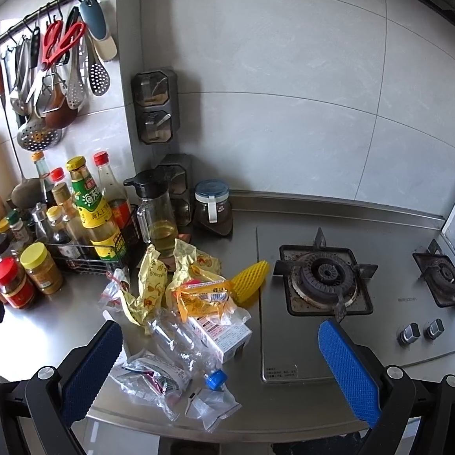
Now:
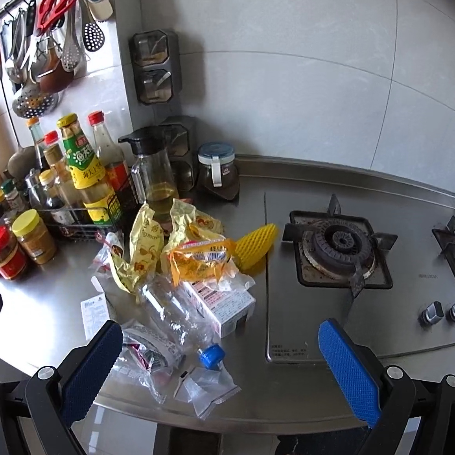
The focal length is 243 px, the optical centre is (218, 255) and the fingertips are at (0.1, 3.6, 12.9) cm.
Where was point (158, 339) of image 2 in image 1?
[169, 366]
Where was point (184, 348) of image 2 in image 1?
[192, 373]
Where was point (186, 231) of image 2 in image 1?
[188, 271]
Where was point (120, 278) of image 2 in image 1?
[131, 313]
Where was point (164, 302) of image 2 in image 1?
[171, 334]
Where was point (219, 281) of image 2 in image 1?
[221, 317]
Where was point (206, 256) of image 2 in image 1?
[209, 296]
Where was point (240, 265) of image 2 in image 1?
[237, 298]
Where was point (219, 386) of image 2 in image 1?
[223, 404]
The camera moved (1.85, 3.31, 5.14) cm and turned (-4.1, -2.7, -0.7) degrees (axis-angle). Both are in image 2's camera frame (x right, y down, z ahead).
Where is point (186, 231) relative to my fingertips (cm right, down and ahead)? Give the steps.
In image 1: (188, 271)
Lens distortion: small
With the camera's turn undone = (188, 271) rotated by (4.1, 2.7, 0.7) degrees = (200, 253)
Parallax in y = 253 − 231 = 22 px
Pixels from centre = 253 − 255 = -2 px
Depth = (focal length × move down − pixels from centre × move ahead) / parallax = (243 × 3.31 − (-2) × 5.14) / 22 = (804.33 − (-10.28)) / 22 = 814.61 / 22 = 37.0 cm
Right of the camera = (x − centre x) × depth / focal length = (186 − 218) × 37.0 / 243 = -4.9 cm
Down from the camera = (y − centre y) × depth / focal length = (231 − 255) × 37.0 / 243 = -3.7 cm
From the fingertips = (right, down, depth) − fingertips = (-4.9, -3.7, 37.0) − (0.1, 3.6, 12.9) = (-5.0, -7.3, 24.1) cm
Between the fingers? no
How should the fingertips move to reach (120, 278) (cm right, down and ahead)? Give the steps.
In image 1: (131, 313)
Lens distortion: small
With the camera's turn undone = (131, 313) rotated by (4.1, 2.7, 0.7) degrees = (144, 293)
Parallax in x = 144 − 120 = 24 px
Pixels from centre = 144 − 218 = -74 px
Depth = (focal length × move right − pixels from centre × move ahead) / parallax = (243 × 1.85 − (-74) × 5.14) / 24 = (449.55 − (-380.36)) / 24 = 829.91 / 24 = 34.6 cm
Right of the camera ≈ -15.0 cm
Down from the camera ≈ 3.5 cm
From the fingertips = (right, down, depth) − fingertips = (-15.0, 3.5, 34.6) − (0.1, 3.6, 12.9) = (-15.1, -0.1, 21.7) cm
Between the fingers? no
